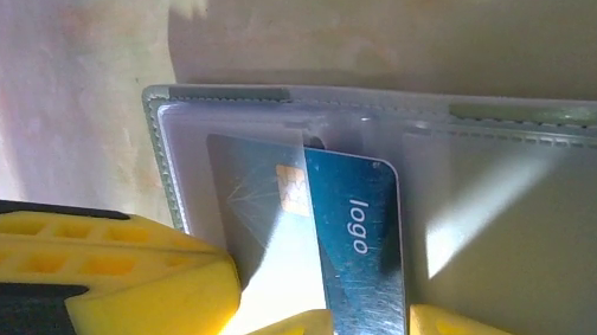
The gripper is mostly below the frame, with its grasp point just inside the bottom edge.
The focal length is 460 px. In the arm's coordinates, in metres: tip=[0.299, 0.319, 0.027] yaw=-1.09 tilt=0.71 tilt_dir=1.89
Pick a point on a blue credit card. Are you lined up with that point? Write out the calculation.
Blue credit card: at (357, 256)
Going straight down, the gripper lands at: (383, 318)
Gap right in the picture ~ -0.006 m
Gap up in the picture ~ 0.013 m
Picture right, in the arm's axes = (cos(yaw), sin(yaw)) = (cos(-1.09), sin(-1.09)) = (0.462, -0.887)
Picture up, in the arm's axes = (-sin(yaw), cos(yaw)) = (0.887, 0.462)
Move = gap right * picture right + gap up * picture up = -0.006 * (0.462, -0.887) + 0.013 * (0.887, 0.462) = (0.009, 0.011) m
Goal = tip + move = (0.299, 0.319) + (0.009, 0.011) = (0.308, 0.330) m
Length of the move = sqrt(0.009**2 + 0.011**2) = 0.014 m
Lined up (within 0.02 m)? 0.014 < 0.02, so yes
